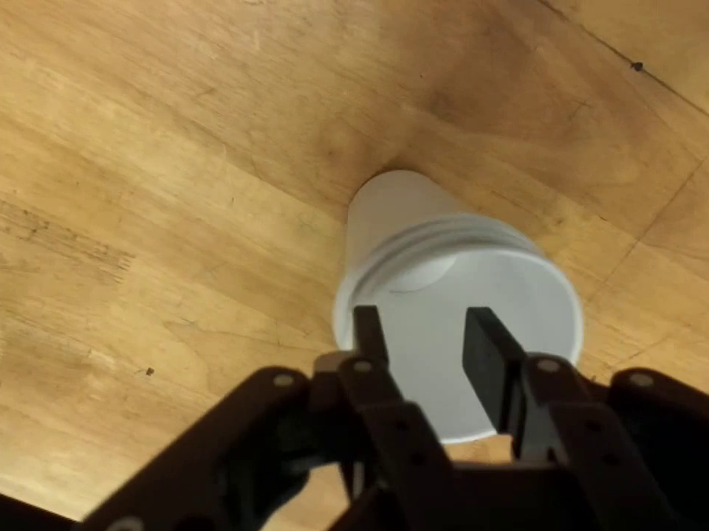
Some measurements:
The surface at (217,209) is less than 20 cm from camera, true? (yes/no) No.
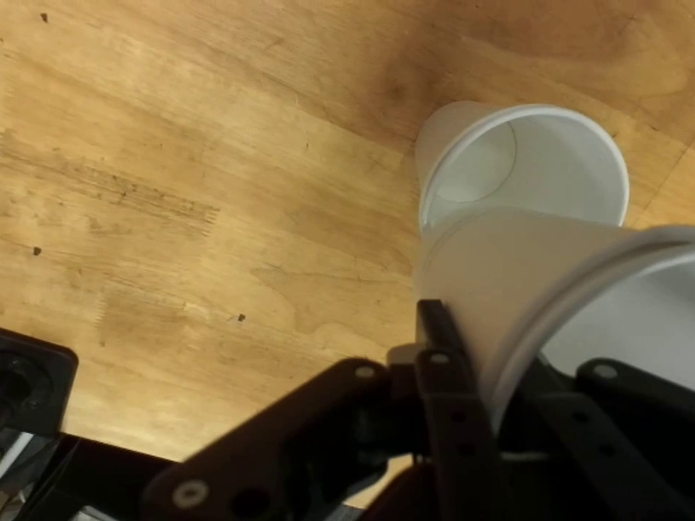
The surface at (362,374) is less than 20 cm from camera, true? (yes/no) Yes.
